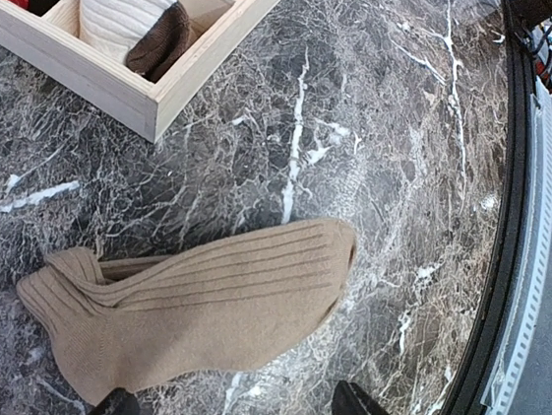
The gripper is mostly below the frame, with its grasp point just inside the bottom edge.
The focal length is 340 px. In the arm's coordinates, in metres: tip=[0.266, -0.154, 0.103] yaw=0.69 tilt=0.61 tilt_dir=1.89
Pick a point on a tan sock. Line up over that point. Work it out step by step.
Tan sock: pixel (224, 305)
Spot straight below the gripper: (200, 352)
Gap right in the picture ≈ 0.012 m
Gap up in the picture ≈ 0.025 m
Picture right, in the arm's axes = (cos(yaw), sin(yaw)) = (cos(0.69), sin(0.69)) = (0.771, 0.637)
Picture up, in the arm's axes = (-sin(yaw), cos(yaw)) = (-0.637, 0.771)
Move = gap right * picture right + gap up * picture up = 0.012 * (0.771, 0.637) + 0.025 * (-0.637, 0.771) = (-0.007, 0.027) m
Target = tip + move = (0.266, -0.154) + (-0.007, 0.027) = (0.259, -0.127) m
Length of the move = sqrt((-0.007)^2 + 0.027^2) = 0.028 m
Lined up before the move (within 0.02 m)? 0.028 >= 0.02, so no
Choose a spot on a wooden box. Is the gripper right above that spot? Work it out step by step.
Wooden box: pixel (224, 14)
Spot straight below the gripper: (200, 352)
Gap right in the picture ≈ 0.006 m
Gap up in the picture ≈ 0.170 m
Picture right, in the arm's axes = (cos(yaw), sin(yaw)) = (cos(0.69), sin(0.69)) = (0.771, 0.637)
Picture up, in the arm's axes = (-sin(yaw), cos(yaw)) = (-0.637, 0.771)
Move = gap right * picture right + gap up * picture up = 0.006 * (0.771, 0.637) + 0.170 * (-0.637, 0.771) = (-0.104, 0.135) m
Target = tip + move = (0.266, -0.154) + (-0.104, 0.135) = (0.162, -0.019) m
Length of the move = sqrt((-0.104)^2 + 0.135^2) = 0.170 m
Lined up (within 0.02 m)? 0.170 >= 0.02, so no
